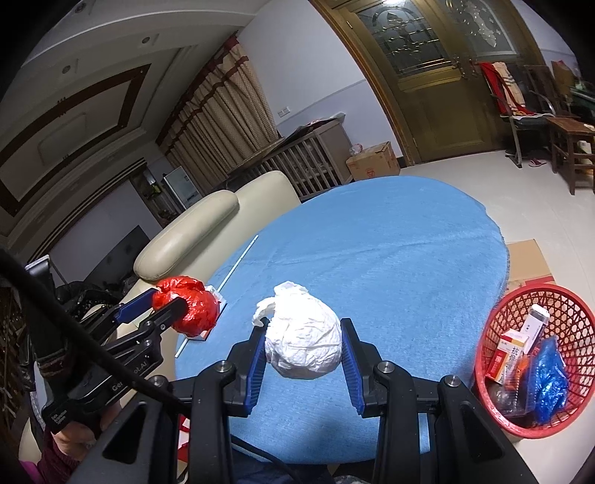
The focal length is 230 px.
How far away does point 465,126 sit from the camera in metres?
1.64

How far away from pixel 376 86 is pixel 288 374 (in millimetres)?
2709

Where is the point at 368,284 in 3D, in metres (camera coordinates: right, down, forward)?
(0.117, 0.039, 0.384)

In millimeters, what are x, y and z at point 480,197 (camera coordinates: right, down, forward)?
(1333, -476, 1254)

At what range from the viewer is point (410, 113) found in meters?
1.89

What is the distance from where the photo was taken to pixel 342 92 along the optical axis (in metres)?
2.04

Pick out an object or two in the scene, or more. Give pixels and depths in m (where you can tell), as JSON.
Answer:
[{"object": "red-and-white box", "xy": [511, 353]}, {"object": "wooden double door", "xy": [439, 93], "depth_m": 1.554}, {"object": "crumpled white bag", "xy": [303, 335], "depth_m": 0.097}, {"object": "red mesh basket", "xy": [498, 319]}, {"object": "crumpled blue bag", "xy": [550, 384]}, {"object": "white tube-shaped box", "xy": [537, 319]}]

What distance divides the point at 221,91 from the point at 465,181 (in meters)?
3.29

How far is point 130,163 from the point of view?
336.3 centimetres

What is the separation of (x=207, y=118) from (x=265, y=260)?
3544 millimetres

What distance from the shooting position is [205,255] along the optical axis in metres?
0.84

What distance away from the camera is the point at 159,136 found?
11.839ft

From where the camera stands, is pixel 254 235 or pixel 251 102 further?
pixel 251 102

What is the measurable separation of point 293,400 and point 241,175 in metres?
2.81

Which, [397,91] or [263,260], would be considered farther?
[397,91]

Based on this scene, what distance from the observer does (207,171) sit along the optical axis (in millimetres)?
3774

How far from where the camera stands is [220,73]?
7.410ft

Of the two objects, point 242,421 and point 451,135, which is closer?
point 242,421
